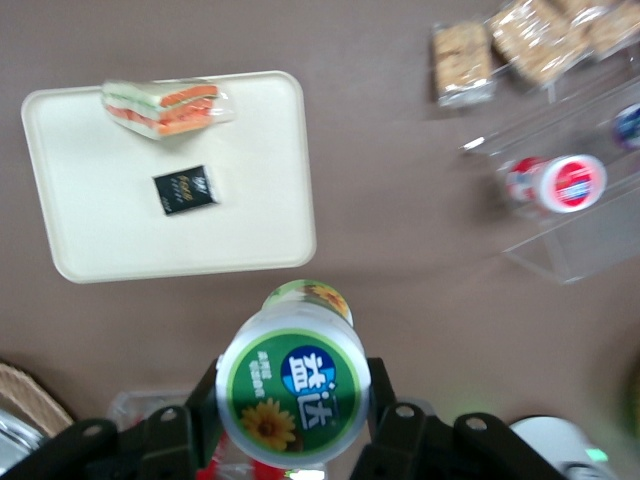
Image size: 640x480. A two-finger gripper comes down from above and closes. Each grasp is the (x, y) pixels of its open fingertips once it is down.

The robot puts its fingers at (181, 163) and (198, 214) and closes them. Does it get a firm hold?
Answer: Yes

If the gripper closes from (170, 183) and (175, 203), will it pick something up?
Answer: No

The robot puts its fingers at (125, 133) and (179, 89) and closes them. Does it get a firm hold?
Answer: No

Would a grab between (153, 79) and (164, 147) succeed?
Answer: Yes

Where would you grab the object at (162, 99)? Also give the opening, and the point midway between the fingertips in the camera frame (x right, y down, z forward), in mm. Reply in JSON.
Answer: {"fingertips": [[131, 79], [172, 143]], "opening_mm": 85, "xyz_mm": [-204, -152, 453]}

